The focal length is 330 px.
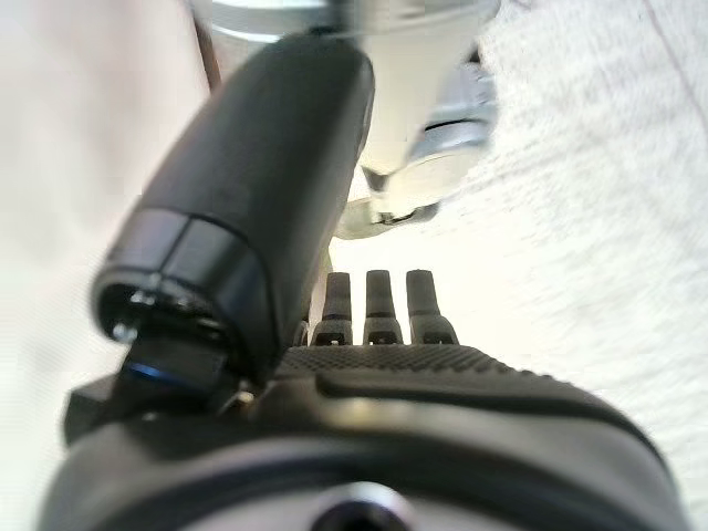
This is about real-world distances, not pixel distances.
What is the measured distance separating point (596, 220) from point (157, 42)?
64.0 cm

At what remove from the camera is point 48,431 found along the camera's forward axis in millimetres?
272

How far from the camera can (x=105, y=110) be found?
338 millimetres

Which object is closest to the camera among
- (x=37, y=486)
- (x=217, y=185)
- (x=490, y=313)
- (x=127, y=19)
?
(x=217, y=185)

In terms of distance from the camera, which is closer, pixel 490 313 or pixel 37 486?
pixel 37 486

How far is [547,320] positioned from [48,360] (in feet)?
2.018

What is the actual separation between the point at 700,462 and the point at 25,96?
110.9 centimetres

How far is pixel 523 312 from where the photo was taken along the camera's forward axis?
1.708ft

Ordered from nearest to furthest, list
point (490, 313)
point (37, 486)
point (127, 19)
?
point (37, 486)
point (127, 19)
point (490, 313)

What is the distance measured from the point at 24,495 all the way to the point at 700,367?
79.8cm

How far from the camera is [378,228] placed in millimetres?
572

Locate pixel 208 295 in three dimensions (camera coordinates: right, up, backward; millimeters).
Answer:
(-17, -5, -48)

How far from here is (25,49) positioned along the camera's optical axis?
0.315 m

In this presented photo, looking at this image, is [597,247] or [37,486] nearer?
[37,486]

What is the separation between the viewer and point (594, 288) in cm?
49.5

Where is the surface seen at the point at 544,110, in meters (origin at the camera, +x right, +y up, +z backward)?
(0.329, 0.233, -0.507)

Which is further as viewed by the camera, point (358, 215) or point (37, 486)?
point (358, 215)

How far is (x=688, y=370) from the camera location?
465 millimetres

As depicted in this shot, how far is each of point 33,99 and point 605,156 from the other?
2.307ft

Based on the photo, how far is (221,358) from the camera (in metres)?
0.054

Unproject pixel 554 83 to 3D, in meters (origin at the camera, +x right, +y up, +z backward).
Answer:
(0.342, 0.272, -0.503)

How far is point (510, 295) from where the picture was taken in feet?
1.722

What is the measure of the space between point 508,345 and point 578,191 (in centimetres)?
25.3
